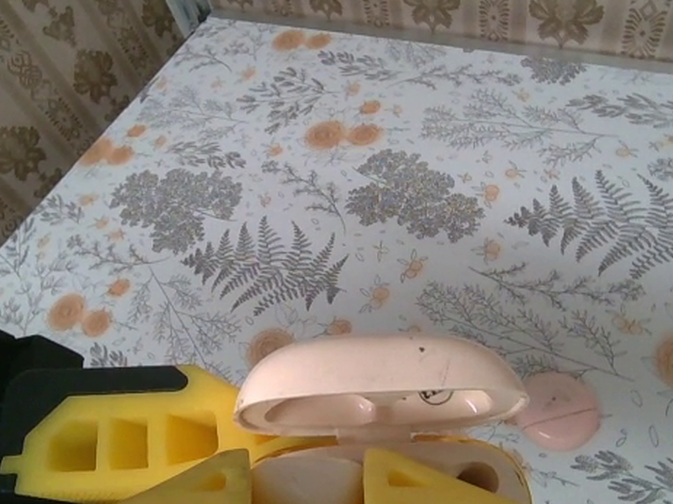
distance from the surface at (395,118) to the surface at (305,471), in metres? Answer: approximately 0.518 m
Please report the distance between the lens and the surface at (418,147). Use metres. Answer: approximately 0.543 m
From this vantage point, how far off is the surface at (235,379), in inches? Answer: approximately 17.5 in
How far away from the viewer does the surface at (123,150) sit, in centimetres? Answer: approximately 64.5 cm
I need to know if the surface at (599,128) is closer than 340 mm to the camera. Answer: no
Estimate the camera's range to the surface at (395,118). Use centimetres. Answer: approximately 57.1 cm
